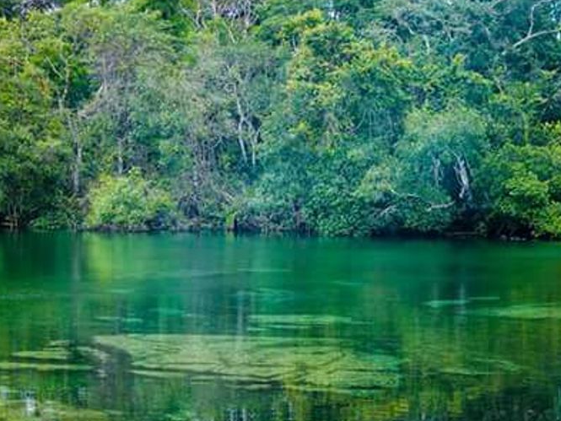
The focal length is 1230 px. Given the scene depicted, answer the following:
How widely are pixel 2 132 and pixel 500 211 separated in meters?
18.2

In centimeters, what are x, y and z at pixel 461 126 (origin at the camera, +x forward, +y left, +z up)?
(4118, -594, 278)

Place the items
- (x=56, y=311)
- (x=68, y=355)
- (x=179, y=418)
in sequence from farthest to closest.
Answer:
(x=56, y=311), (x=68, y=355), (x=179, y=418)

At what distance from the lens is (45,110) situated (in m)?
47.5

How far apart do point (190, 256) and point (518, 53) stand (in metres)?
16.7

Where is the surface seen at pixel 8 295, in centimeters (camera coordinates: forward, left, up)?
(2440, 545, -171)

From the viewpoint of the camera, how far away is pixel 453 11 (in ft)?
146

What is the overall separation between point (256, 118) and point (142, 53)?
5063 mm

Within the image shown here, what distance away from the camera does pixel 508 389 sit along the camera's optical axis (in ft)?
49.6

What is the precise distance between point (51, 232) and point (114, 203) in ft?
8.56

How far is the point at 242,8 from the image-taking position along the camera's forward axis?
5349 centimetres

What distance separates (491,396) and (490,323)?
669 cm

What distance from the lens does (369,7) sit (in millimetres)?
47185

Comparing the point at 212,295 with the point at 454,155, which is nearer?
the point at 212,295

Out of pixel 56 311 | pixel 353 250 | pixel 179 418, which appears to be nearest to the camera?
pixel 179 418

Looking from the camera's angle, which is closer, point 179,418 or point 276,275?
point 179,418

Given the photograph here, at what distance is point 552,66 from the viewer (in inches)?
1800

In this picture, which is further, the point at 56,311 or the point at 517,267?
the point at 517,267

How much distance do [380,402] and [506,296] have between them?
451 inches

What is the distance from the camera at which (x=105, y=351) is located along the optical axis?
1770 cm

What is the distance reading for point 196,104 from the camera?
46.0 m

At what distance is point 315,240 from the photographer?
43.1 m

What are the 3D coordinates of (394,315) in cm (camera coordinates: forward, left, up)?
(2231, -204, -188)
